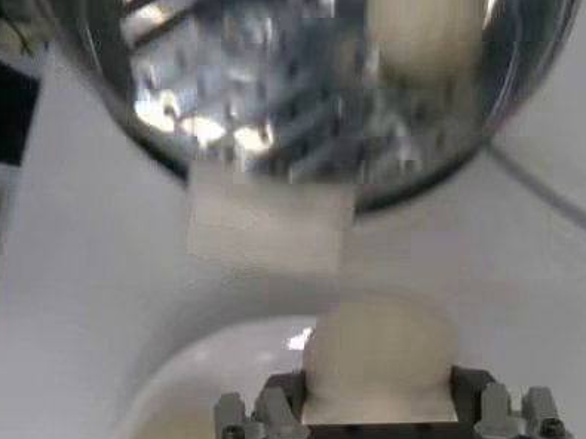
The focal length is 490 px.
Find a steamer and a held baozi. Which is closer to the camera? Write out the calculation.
Steamer: at (260, 85), depth ≈ 30.9 cm
Held baozi: at (380, 350), depth ≈ 22.6 cm
Comparison: 22.6 < 30.9
Answer: held baozi
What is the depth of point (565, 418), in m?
0.46
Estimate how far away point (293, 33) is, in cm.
31.5
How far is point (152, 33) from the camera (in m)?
0.30
